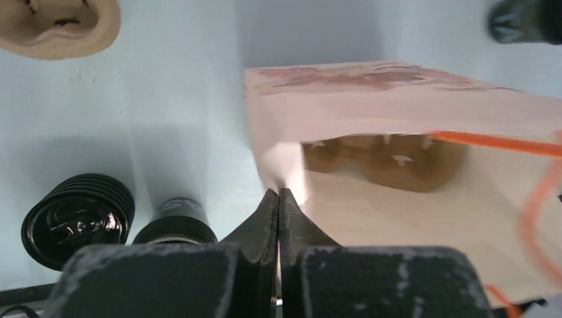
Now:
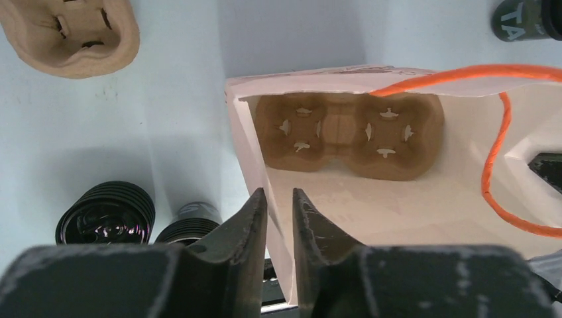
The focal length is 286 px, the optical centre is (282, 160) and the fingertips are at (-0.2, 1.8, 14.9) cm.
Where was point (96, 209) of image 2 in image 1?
[69, 204]
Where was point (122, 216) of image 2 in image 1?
[97, 212]
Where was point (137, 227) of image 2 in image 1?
[114, 224]
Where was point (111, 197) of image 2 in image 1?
[85, 192]
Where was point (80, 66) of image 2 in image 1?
[51, 46]
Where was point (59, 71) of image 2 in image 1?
[27, 50]
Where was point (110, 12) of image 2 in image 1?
out of view
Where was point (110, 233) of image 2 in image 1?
[84, 230]
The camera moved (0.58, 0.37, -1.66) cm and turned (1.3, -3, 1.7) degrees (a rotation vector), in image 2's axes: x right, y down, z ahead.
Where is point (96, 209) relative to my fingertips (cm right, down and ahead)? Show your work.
Same point in image 1: (69, 204)
Lens distortion: small
With the camera's turn undone = (69, 204) rotated by (-1.3, 3, -1.7) degrees = (92, 215)
Parallax in y = 215 − 209 = 6 px, too small to triangulate
Depth by eye ≈ 30.4 cm
Right of the camera ≈ -20.0 cm
Down from the camera ≈ 5.3 cm
From the fingertips = (right, down, depth) − fingertips = (-20.0, 5.3, 30.4) − (-0.2, 1.8, 14.9) = (-19.8, 3.5, 15.5) cm
If I closed now, would that point be between the fingertips? no
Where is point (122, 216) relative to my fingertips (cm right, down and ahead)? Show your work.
Same point in image 1: (97, 212)
Lens distortion: small
With the camera's turn undone = (97, 212) rotated by (-1.3, 3, -1.7) degrees = (118, 222)
Parallax in y = 222 − 216 = 6 px, too small to triangulate
Depth by eye ≈ 31.6 cm
Right of the camera ≈ -17.9 cm
Down from the camera ≈ 6.3 cm
From the fingertips = (right, down, depth) − fingertips = (-17.9, 6.3, 31.6) − (-0.2, 1.8, 14.9) = (-17.7, 4.5, 16.7) cm
If I closed now, would that point be between the fingertips? no
